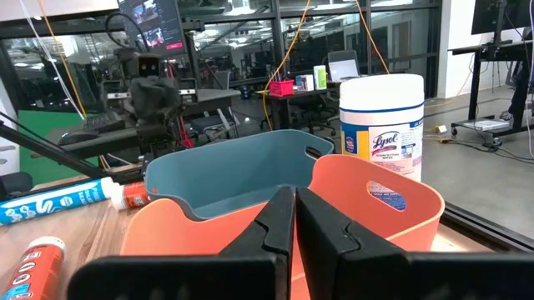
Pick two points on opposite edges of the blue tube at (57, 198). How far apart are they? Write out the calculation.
Physical size: about 4.8 cm
Opposite edges: (55, 190), (61, 210)
Size in pixels = sqrt((61 - 55)^2 + (210 - 190)^2) = 21 px
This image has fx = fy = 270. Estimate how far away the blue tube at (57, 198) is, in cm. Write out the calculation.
Depth = focal length * physical size / size in pixels = 270 * 4.8 / 21 = 61.7 cm
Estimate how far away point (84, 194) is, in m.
0.620
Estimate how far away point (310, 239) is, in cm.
8.0
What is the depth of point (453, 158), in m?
2.908
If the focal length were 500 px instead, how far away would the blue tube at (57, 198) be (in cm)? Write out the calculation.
Depth = focal length * physical size / size in pixels = 500 * 4.8 / 21 = 114.3 cm
